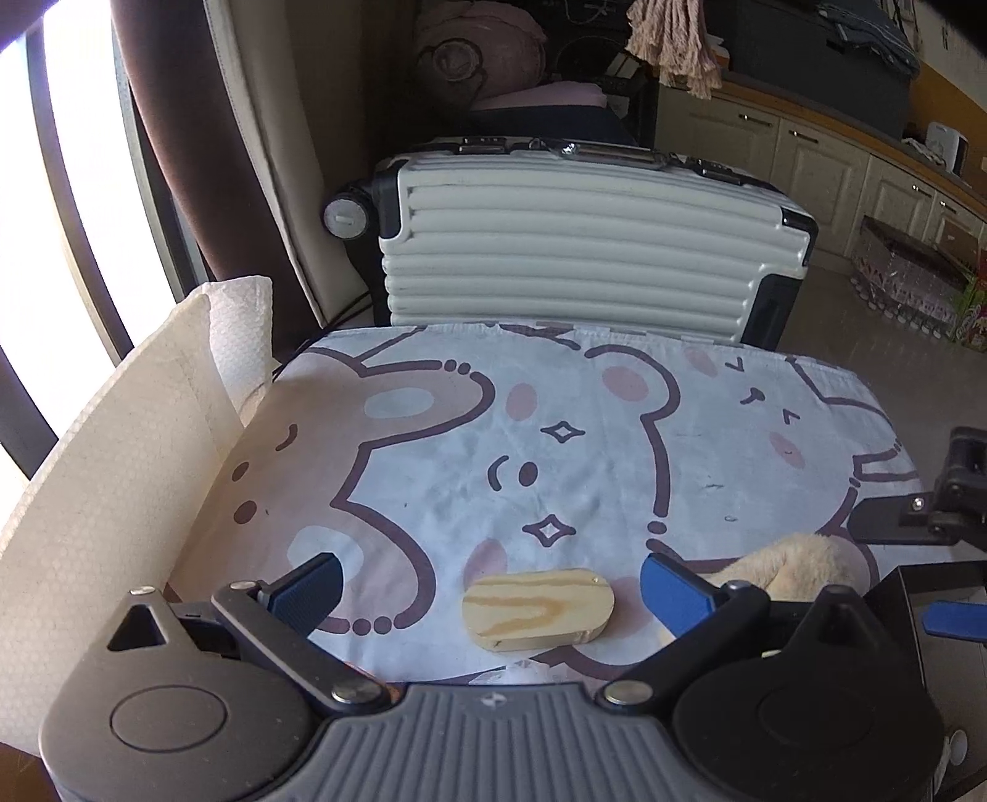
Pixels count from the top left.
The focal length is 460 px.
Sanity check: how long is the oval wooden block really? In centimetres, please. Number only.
9.3

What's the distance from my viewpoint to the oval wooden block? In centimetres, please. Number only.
26.7

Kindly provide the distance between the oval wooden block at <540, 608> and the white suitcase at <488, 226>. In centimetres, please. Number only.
35.8

